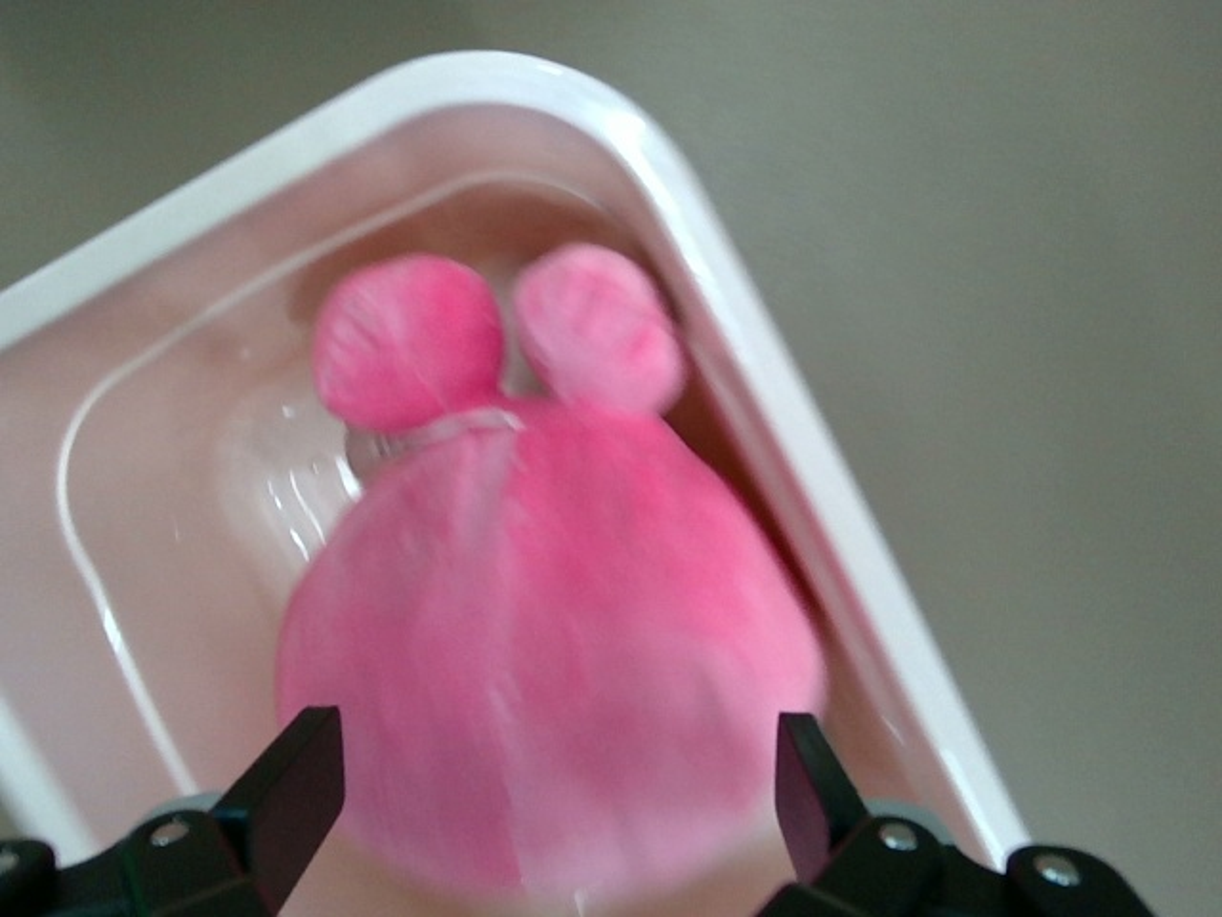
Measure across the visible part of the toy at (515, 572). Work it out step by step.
Physical size ~ 13.6 cm
Edges: (306, 572), (783, 572)
Size in pixels = 783 - 306 = 477 px
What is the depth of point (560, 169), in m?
0.216
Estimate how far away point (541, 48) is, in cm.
31.4
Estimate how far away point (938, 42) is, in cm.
31.5
